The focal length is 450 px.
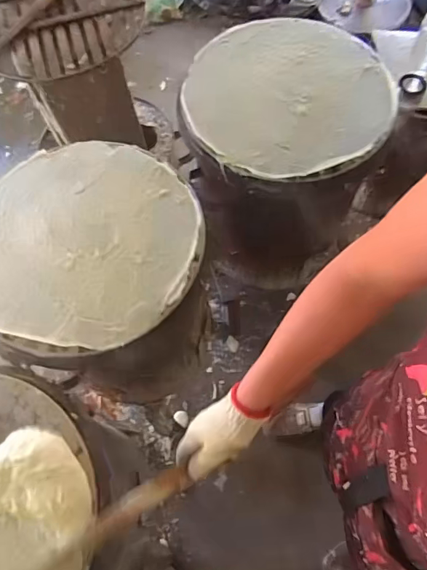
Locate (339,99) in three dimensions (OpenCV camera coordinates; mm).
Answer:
(236, -344, 845)

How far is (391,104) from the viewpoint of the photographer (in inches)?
33.35

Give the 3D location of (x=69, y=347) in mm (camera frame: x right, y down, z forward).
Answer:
(-209, 91, 657)

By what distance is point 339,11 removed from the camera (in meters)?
2.205

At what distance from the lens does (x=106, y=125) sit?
1.082 meters

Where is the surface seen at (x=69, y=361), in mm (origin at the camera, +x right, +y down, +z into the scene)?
(-211, 113, 662)

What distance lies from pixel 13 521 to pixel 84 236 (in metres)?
0.413

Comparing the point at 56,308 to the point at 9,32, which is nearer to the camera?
the point at 56,308

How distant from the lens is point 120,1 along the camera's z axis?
37.43 inches

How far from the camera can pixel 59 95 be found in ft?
3.168

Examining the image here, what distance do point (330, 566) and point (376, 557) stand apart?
0.863 m

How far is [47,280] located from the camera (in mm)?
708

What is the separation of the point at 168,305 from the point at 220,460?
0.242 m

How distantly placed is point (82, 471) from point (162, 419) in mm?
690

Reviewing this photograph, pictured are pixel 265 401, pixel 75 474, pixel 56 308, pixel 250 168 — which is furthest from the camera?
pixel 250 168

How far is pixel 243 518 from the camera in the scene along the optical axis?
1280 mm

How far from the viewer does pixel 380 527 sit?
0.449 m

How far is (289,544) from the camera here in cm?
125.5

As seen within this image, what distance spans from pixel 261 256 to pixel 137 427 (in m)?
0.681

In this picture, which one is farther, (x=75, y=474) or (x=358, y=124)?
(x=358, y=124)

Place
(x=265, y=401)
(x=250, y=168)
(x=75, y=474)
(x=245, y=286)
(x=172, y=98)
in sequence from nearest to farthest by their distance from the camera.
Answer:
(x=265, y=401)
(x=75, y=474)
(x=250, y=168)
(x=245, y=286)
(x=172, y=98)

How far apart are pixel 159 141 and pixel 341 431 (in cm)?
96.7

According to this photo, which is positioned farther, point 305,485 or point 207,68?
point 305,485
